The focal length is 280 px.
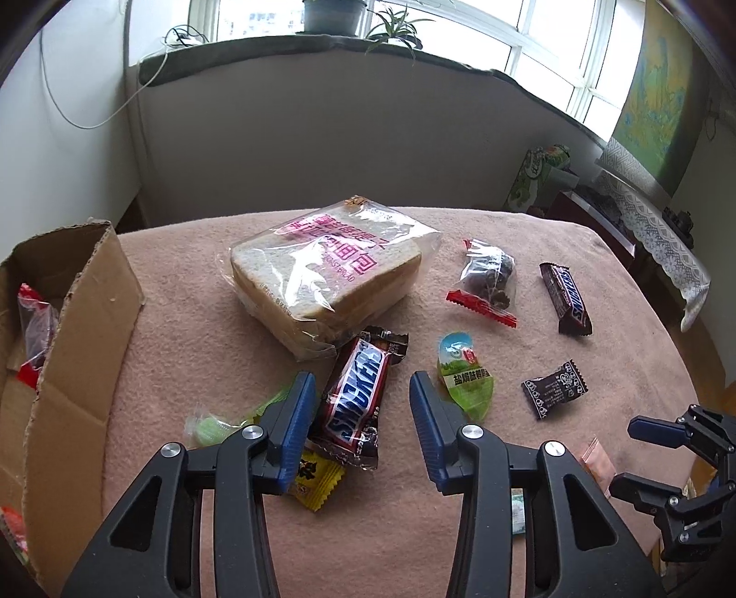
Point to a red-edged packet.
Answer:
[34, 331]

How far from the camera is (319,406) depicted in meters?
0.122

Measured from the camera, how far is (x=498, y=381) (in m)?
0.160

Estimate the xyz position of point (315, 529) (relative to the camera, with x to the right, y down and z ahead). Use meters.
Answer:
(-0.021, 0.100, 0.095)

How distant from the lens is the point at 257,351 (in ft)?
0.492

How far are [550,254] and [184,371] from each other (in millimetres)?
358

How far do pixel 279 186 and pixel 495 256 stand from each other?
1.928 feet

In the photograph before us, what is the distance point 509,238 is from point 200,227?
12.06 inches

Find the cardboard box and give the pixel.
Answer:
[87,331]

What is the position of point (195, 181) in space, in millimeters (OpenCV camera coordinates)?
(-400, -297, 545)

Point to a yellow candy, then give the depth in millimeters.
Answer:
[318, 481], 104 millimeters

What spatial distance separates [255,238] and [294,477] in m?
0.140

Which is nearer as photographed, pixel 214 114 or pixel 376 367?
pixel 376 367

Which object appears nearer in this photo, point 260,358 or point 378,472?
point 378,472

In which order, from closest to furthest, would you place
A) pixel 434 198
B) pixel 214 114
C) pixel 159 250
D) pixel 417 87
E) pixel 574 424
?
1. pixel 574 424
2. pixel 159 250
3. pixel 214 114
4. pixel 417 87
5. pixel 434 198

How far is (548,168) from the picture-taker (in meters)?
0.653

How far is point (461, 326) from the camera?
0.603 ft

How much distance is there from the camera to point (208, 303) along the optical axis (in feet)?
0.538

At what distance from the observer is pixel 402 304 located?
188 mm

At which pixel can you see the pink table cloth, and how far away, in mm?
(193,331), 149 mm

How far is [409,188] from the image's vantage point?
0.736 m

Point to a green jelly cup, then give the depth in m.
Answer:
(465, 373), 0.140 m
